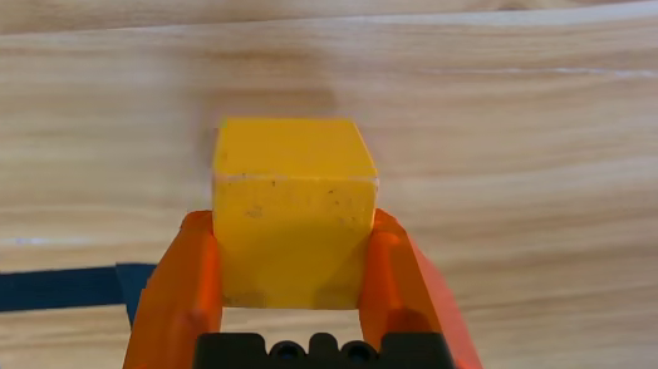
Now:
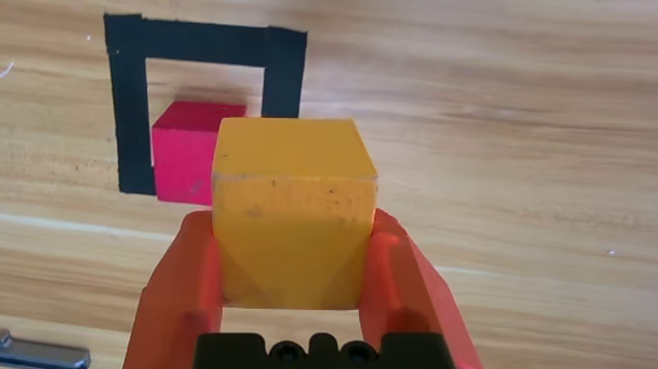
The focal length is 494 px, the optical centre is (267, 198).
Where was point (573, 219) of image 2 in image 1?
out of view
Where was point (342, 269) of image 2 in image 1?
moved
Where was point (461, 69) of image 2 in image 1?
hidden
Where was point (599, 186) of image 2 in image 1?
[545, 352]
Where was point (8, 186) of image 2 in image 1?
out of view
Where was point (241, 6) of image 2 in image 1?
[77, 249]
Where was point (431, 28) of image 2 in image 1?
hidden
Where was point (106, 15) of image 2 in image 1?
out of view
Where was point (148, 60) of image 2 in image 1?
out of view
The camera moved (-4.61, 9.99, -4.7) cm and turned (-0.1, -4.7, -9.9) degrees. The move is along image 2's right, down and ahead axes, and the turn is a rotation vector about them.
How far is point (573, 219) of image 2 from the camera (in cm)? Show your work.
Match in image 1: out of view, so can't triangulate
Depth by eye: about 27.3 cm
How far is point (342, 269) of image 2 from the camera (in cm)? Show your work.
Match in image 1: it moved, so can't triangulate
Depth by eye: about 13.4 cm
